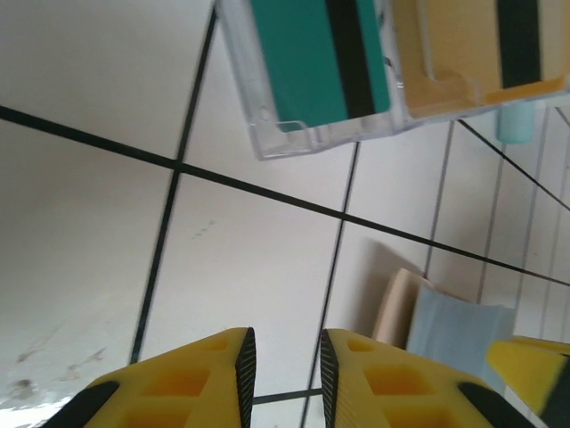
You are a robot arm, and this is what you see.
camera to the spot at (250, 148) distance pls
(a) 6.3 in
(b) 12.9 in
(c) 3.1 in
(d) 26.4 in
a

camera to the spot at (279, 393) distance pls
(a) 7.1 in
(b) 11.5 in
a

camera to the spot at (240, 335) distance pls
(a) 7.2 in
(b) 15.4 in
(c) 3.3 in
c

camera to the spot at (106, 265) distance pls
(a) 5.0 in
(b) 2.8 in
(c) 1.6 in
a

